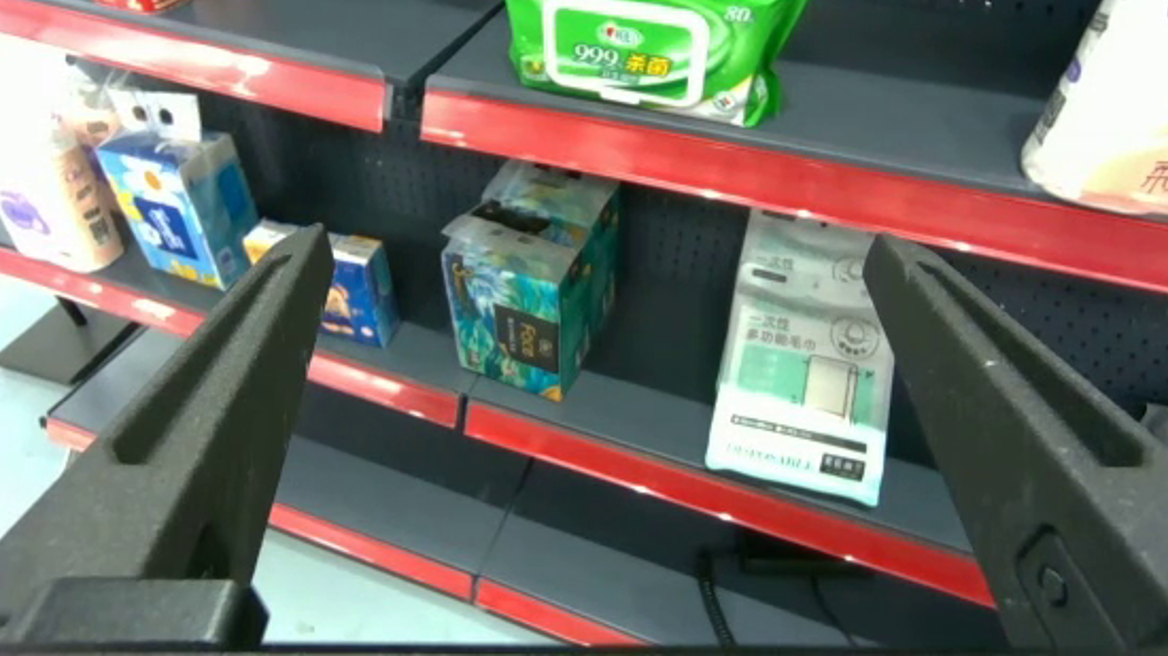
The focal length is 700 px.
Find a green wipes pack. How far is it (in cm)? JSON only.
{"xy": [648, 22], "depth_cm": 45.0}
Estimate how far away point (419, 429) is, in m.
1.151
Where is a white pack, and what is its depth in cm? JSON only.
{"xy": [1130, 143], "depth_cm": 39.1}
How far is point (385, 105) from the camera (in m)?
0.534
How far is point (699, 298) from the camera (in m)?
0.895
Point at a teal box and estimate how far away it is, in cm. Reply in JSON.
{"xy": [177, 179], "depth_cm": 78.3}
